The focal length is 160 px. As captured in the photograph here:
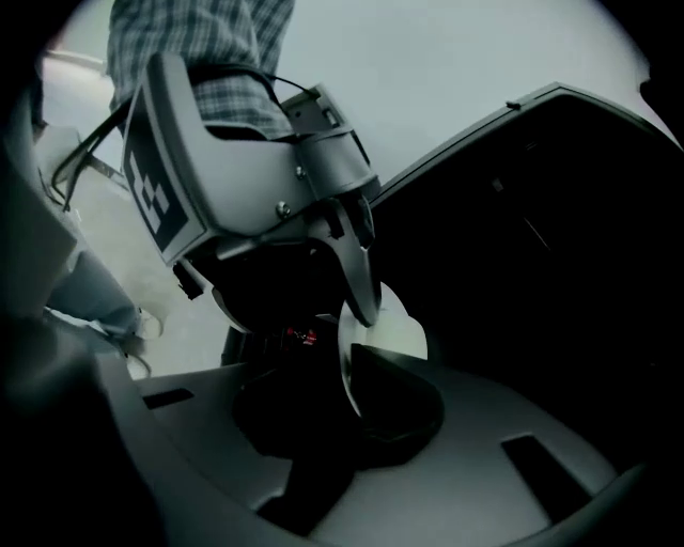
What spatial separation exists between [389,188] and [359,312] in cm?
15.3

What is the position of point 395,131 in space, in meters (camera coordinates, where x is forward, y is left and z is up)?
(0.340, -0.143, 0.365)

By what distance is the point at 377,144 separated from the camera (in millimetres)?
372

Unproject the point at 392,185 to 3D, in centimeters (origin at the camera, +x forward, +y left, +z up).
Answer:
(17.9, -6.2, 10.3)

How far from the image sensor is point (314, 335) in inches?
19.23

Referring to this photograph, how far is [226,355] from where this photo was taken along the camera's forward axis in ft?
1.580

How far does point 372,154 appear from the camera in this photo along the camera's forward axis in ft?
1.294

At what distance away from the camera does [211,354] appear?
18.56 inches

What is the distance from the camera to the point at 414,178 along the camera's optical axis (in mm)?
159

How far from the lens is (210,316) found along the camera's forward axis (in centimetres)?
52.9

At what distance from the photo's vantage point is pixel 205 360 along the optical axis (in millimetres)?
449

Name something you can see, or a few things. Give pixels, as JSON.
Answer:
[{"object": "plate", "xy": [398, 337]}]
